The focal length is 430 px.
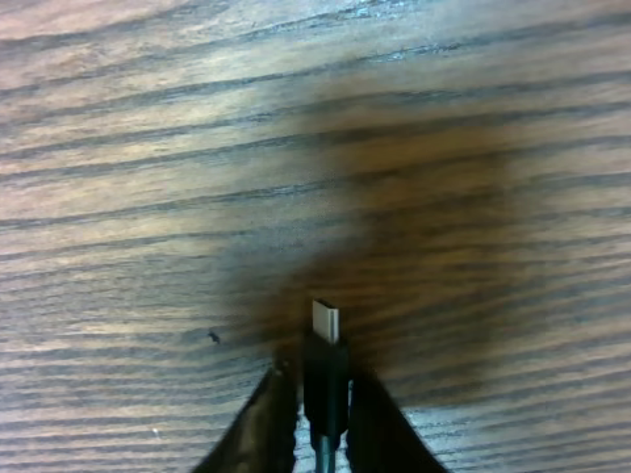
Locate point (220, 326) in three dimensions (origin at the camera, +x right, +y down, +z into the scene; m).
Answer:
(-0.022, 0.021, 0.098)

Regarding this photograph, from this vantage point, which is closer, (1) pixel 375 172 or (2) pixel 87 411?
(1) pixel 375 172

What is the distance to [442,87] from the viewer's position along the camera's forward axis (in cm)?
7.9

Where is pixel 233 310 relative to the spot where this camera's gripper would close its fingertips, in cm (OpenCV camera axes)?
(-2.2, -1.8, 0.2)

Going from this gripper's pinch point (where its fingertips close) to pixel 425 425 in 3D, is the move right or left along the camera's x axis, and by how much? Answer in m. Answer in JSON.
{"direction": "right", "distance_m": 0.022}

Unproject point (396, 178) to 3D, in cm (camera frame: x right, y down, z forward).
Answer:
(1.6, -1.2, 8.4)

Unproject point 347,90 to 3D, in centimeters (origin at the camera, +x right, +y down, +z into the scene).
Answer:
(0.6, -2.8, 8.1)

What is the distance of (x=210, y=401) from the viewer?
4.09 inches

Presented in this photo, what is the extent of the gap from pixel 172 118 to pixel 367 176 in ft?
0.135

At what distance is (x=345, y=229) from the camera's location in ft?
0.290

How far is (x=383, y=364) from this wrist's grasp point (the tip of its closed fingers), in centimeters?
1.3

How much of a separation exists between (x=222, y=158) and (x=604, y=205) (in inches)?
3.00

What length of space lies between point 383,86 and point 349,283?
1.59 inches

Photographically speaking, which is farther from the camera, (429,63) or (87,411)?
(87,411)

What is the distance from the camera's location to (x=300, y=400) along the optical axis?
0.097m

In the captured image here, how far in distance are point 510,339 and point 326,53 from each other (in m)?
0.070

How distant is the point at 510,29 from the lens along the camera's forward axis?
0.245 feet

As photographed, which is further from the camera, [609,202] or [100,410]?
[100,410]

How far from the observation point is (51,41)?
87 mm

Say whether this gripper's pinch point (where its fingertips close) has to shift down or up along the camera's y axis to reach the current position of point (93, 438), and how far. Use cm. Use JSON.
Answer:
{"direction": "down", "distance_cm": 1.8}

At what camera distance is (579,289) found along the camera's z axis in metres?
0.085

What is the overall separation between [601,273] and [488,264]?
2.3cm

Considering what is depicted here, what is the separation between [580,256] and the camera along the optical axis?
0.274ft

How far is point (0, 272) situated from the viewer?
0.336 ft

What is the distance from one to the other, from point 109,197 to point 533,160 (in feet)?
0.287
